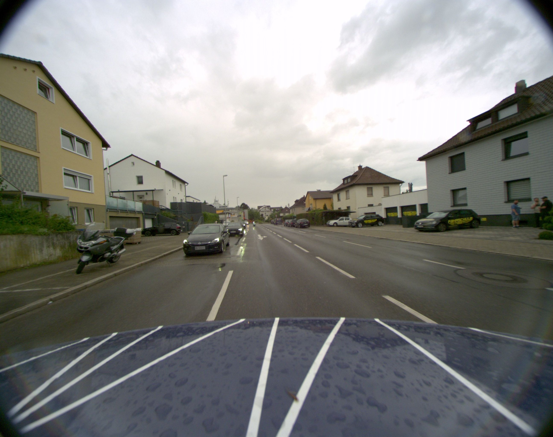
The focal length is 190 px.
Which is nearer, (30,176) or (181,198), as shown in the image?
(30,176)

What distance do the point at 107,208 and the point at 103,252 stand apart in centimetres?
1513

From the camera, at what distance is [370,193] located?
32244mm

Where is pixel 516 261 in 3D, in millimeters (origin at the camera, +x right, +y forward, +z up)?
(7827, 6355, -1332)

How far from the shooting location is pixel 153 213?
26.1 metres

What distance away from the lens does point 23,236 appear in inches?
273

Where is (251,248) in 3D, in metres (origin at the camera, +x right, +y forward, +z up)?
(-1.53, 11.22, -1.63)

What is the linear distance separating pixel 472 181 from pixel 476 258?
11.8 m

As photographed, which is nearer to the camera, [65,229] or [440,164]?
[65,229]

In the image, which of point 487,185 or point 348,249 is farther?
point 487,185

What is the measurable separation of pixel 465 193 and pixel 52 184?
30175 mm

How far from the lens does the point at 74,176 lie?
14.5 metres

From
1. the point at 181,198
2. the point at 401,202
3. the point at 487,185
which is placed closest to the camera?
the point at 487,185

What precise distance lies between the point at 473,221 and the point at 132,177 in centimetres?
3891

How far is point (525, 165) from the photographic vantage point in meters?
12.0

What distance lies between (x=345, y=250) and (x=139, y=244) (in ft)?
45.5

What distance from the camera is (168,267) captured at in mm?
7444

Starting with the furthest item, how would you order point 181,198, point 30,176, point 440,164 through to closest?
point 181,198 → point 440,164 → point 30,176

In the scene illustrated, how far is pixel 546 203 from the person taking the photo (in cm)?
1041

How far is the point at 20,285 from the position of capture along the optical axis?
17.7 feet

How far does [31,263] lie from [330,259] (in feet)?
36.4

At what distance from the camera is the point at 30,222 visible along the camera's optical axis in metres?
7.90

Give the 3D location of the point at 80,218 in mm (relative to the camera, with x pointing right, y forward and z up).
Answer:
(-14927, 14732, 171)
